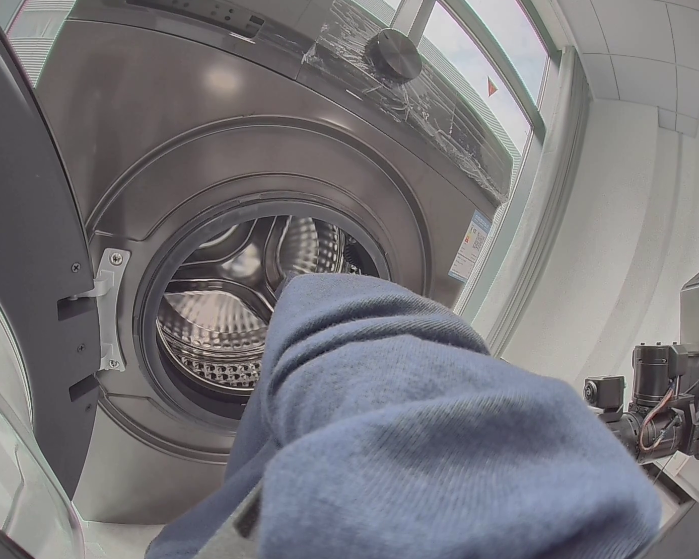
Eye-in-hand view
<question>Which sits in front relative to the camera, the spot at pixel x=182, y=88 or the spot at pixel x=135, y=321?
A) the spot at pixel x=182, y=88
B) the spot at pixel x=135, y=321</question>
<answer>A</answer>
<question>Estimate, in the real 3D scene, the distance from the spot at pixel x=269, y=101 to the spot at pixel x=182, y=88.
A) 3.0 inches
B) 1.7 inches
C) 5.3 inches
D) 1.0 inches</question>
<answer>A</answer>
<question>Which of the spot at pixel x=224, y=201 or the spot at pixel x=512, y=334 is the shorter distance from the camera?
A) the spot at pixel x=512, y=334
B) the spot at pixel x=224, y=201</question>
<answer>B</answer>
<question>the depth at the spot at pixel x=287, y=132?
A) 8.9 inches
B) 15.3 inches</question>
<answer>A</answer>
